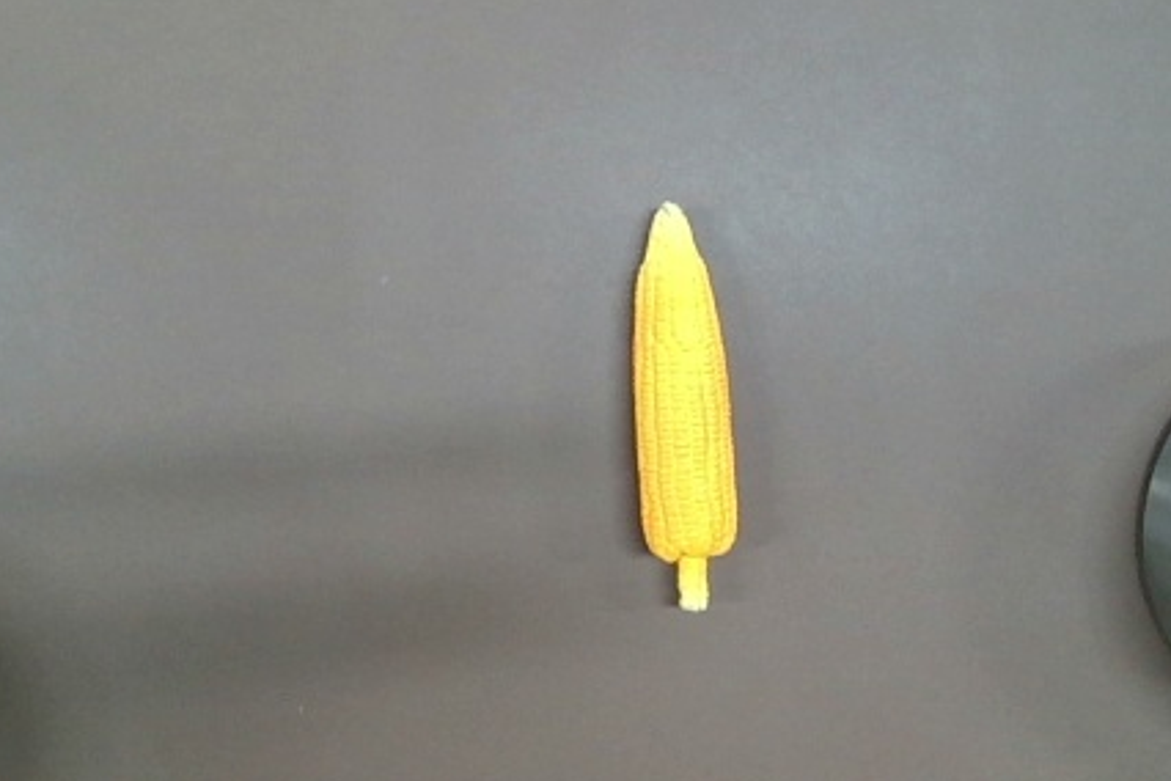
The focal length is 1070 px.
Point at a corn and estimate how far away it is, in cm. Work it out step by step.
Pixel: (683, 419)
Edge pixels: (671, 204), (693, 610)
Span in the image = √((693 − 671)² + (610 − 204)²) = 407 px
Real span ≈ 21.1 cm
Depth = focal length × real span ÷ span in the image = 1070 × 21.1 ÷ 407 = 55.5 cm
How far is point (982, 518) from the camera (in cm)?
57.3
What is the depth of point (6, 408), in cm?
56.8
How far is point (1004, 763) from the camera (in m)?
0.59
